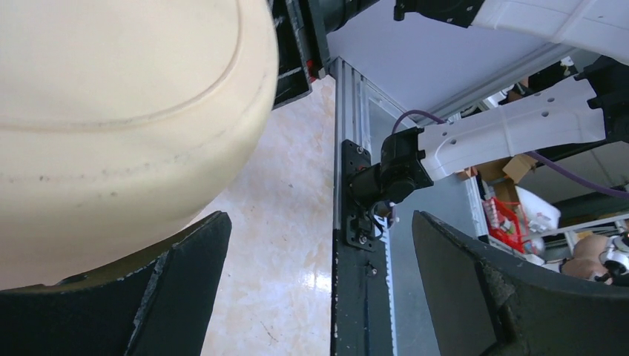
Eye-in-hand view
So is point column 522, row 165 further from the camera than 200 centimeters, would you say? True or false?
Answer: True
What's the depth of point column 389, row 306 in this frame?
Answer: 50.8 centimeters
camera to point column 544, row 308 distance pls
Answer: 6.1 centimeters
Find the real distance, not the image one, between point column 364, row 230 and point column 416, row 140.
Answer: 16.5 centimeters
